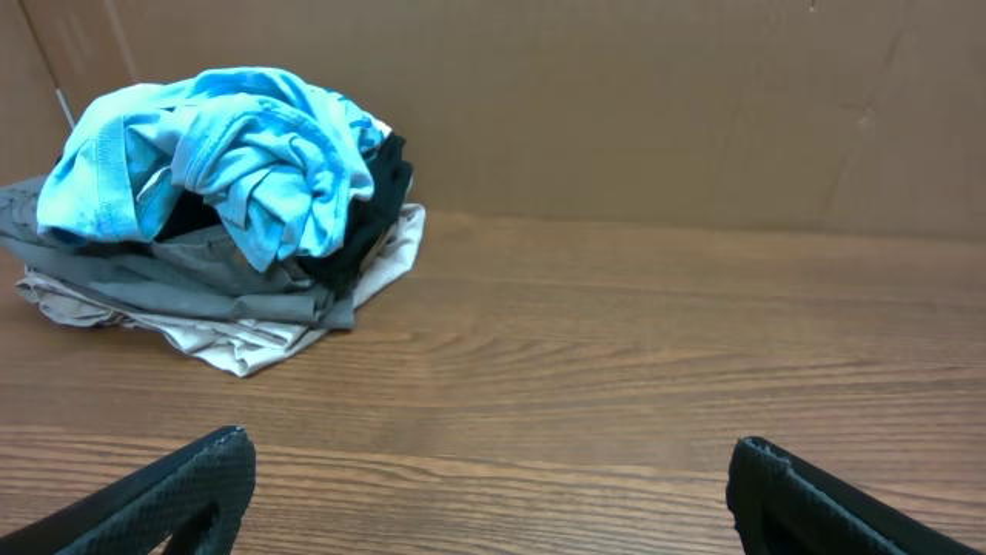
To move the cloth at <238, 136> farther from the middle of the picture, which way would it have to go, left or right?
A) left
B) right

A

If the frame stays fixed, which way must the picture move to put the cloth at <238, 136> in the centre, left or right?
A) left
B) right

B

